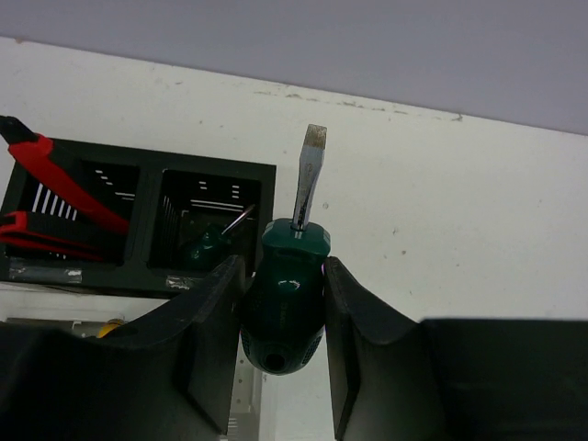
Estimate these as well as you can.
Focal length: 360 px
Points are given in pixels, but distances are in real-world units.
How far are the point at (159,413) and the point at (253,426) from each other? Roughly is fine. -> About 199 mm.
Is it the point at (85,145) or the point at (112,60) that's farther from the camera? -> The point at (112,60).
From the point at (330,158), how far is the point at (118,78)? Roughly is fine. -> About 270 mm.
